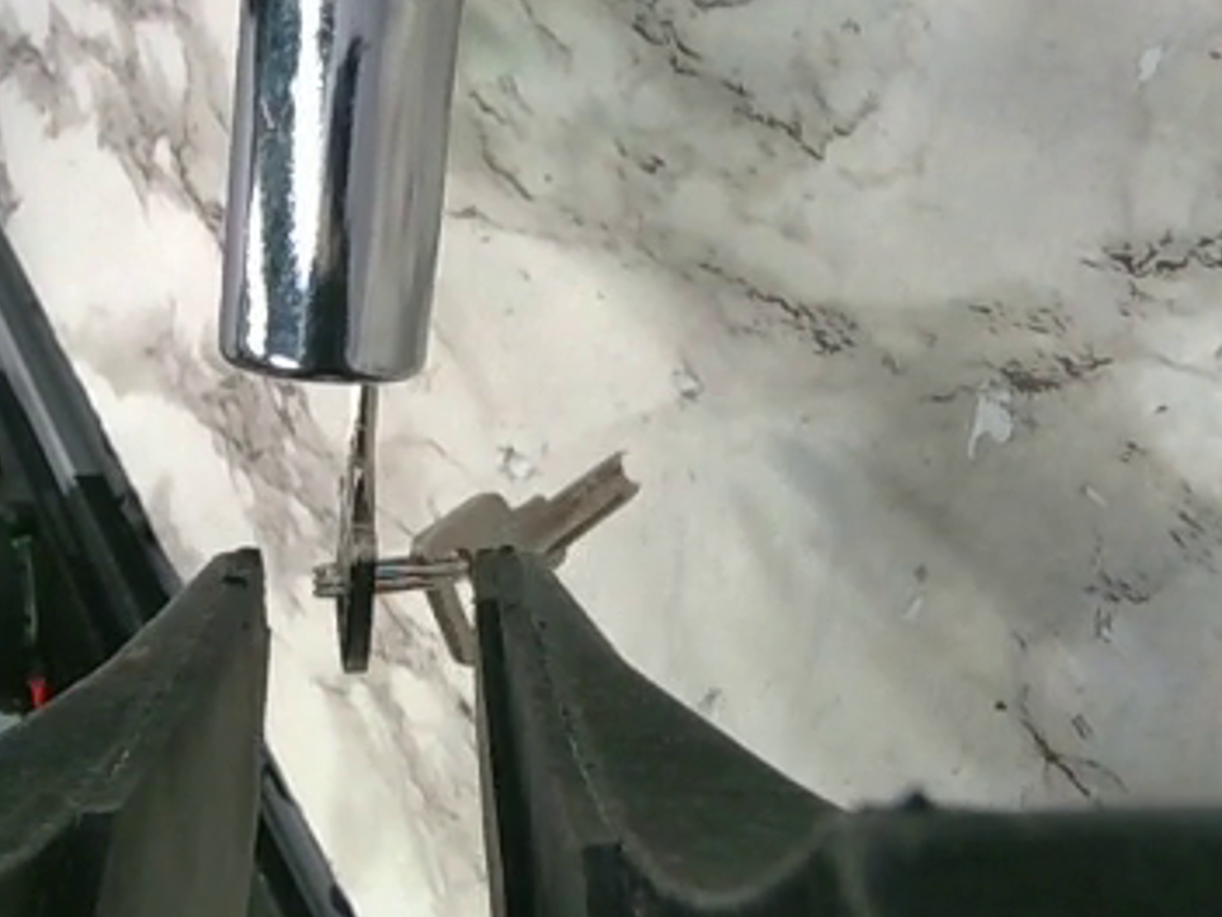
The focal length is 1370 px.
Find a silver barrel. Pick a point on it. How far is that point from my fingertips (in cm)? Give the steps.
Where the fingertips would meet: pixel (377, 584), depth ≈ 14.9 cm
Silver barrel: pixel (345, 50), depth ≈ 12.5 cm
Ahead = object depth - fingertip depth = 12.5 - 14.9 = -2.4 cm
Right of the fingertips ≈ -0.2 cm
Down from the fingertips ≈ -5.2 cm
Distance = √(ahead² + right² + down²) = √((-2.4)² + (-0.2)² + (-5.2)²) = 5.7 cm
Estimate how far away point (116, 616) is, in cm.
40.6
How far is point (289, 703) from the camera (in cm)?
31.7
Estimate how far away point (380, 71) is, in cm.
12.6
